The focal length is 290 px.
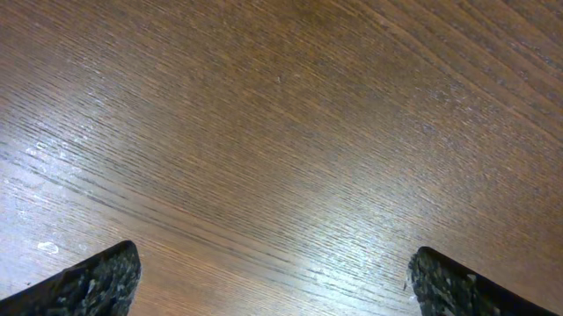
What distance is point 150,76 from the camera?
0.475 ft

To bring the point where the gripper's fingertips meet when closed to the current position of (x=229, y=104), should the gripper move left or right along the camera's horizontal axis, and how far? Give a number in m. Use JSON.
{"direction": "left", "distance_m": 0.027}

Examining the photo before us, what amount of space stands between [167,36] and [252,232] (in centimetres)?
12.3

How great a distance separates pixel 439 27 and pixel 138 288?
0.254 metres

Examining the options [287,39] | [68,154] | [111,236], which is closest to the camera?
[287,39]

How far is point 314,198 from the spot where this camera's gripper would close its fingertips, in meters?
0.081

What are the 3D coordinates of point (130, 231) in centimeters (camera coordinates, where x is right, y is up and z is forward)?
(-10.1, -4.8, 18.9)

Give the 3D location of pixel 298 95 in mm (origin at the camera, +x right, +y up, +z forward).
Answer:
(8, 33, 146)

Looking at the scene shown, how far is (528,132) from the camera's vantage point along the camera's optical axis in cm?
15.1

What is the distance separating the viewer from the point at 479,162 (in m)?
0.160

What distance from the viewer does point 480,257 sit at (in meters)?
0.189

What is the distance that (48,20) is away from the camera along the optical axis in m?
0.135

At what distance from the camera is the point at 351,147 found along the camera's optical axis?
0.158 meters

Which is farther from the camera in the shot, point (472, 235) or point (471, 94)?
point (472, 235)

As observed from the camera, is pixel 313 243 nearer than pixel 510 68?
No

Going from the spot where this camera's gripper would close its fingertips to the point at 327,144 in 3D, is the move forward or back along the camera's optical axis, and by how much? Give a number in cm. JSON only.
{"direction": "forward", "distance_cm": 6.2}

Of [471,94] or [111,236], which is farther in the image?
[111,236]

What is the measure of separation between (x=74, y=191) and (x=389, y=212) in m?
0.196

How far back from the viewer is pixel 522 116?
0.147 metres

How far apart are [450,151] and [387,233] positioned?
63 millimetres

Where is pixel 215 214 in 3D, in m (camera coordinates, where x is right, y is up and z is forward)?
(-0.042, -0.035, 0.181)

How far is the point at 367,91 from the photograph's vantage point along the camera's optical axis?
0.474 ft

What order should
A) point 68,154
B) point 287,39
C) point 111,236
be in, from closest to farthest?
1. point 287,39
2. point 68,154
3. point 111,236

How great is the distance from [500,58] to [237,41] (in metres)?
0.127

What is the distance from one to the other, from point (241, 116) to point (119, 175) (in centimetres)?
8.5

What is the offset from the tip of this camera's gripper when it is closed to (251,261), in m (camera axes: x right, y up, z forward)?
(-0.021, -0.037, 0.101)

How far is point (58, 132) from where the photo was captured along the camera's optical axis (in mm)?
160
